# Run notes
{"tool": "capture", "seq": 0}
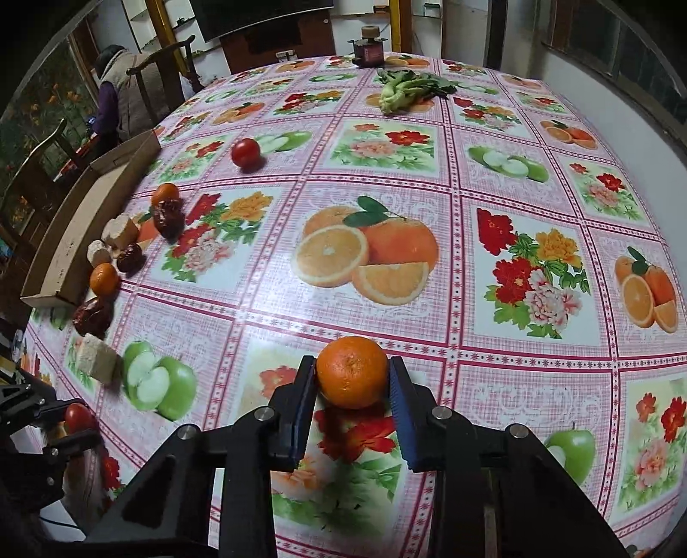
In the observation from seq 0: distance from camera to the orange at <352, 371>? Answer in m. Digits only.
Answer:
0.106
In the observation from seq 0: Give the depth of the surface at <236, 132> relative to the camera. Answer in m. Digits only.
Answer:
0.275
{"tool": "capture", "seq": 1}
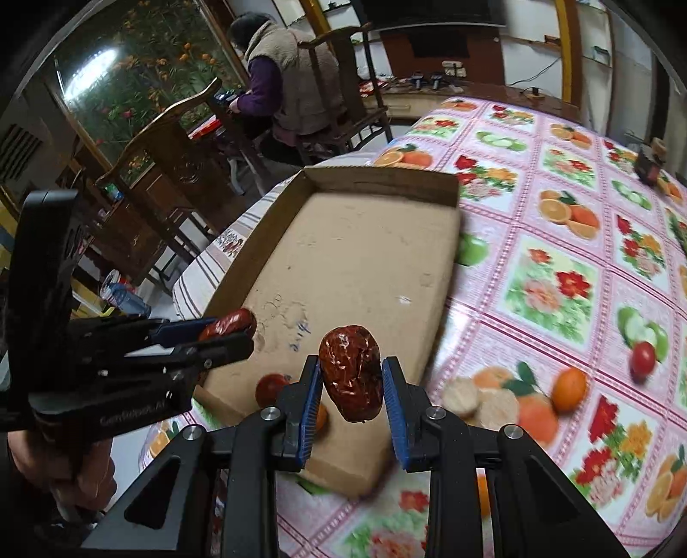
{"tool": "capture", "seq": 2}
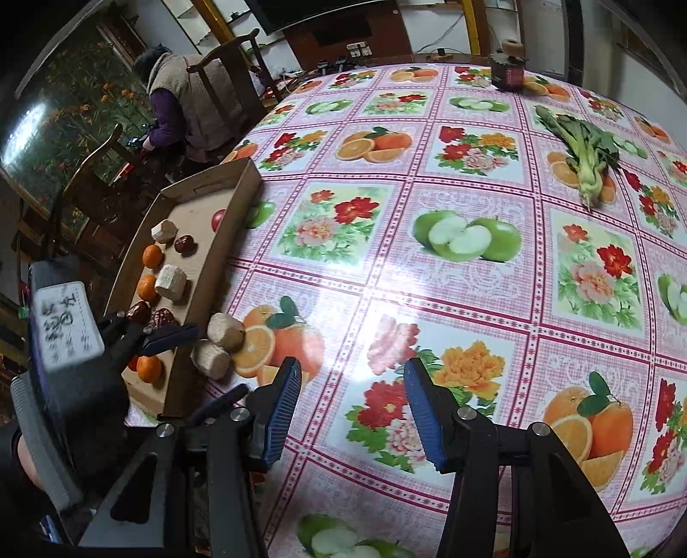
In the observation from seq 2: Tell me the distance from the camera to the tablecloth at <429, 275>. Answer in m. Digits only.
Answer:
0.184
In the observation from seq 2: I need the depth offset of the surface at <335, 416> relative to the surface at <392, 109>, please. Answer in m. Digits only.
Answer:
-0.144
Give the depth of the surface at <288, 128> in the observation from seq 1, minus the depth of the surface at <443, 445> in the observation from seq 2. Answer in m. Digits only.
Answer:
1.050
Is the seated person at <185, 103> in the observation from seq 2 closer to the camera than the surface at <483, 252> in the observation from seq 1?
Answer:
no
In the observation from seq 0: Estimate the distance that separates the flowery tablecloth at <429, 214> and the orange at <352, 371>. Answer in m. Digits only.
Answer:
0.122
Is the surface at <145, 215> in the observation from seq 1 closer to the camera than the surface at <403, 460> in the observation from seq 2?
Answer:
no
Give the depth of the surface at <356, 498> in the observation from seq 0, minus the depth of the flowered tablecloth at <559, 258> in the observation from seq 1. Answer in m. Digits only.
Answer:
-0.104
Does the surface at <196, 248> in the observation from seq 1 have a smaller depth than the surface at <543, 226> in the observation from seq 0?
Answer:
no
